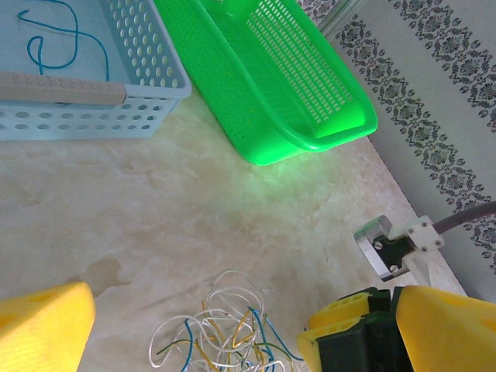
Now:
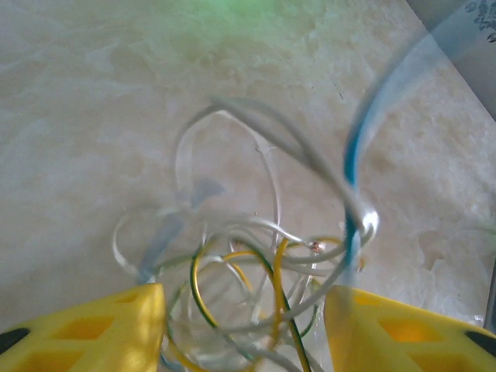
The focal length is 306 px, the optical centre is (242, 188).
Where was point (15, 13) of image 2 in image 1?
[158, 199]
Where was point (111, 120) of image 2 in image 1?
[187, 261]
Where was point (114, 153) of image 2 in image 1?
[185, 279]
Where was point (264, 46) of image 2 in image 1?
[281, 222]
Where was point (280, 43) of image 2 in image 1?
[292, 219]
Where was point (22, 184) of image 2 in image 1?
[143, 289]
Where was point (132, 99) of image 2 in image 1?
[200, 250]
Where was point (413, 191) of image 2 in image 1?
hidden
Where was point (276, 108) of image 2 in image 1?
[279, 264]
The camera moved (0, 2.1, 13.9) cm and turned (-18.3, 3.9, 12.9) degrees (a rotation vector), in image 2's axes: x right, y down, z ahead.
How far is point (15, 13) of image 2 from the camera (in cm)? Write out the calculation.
In image 1: (158, 199)
Lens distortion: small
Corrected for the turn = (158, 199) rotated by (18.3, -3.9, -12.9) degrees = (126, 121)
Parallax in x = 126 - 15 = 111 px
Pixels from centre = 126 - 242 = -116 px
Depth = (focal length * move right - pixels from centre * move ahead) / parallax = (306 * 0 - (-116) * 13.9) / 111 = (0 - (-1612.4)) / 111 = 1612.4 / 111 = 14.5 cm
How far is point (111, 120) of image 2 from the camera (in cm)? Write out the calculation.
In image 1: (187, 261)
Lens distortion: small
Corrected for the turn = (187, 261) rotated by (18.3, -3.9, -12.9) degrees = (174, 175)
Parallax in x = 174 - 111 = 63 px
Pixels from centre = 174 - 242 = -68 px
Depth = (focal length * move right - pixels from centre * move ahead) / parallax = (306 * 0 - (-68) * 13.9) / 63 = (0 - (-945.2)) / 63 = 945.2 / 63 = 15.0 cm
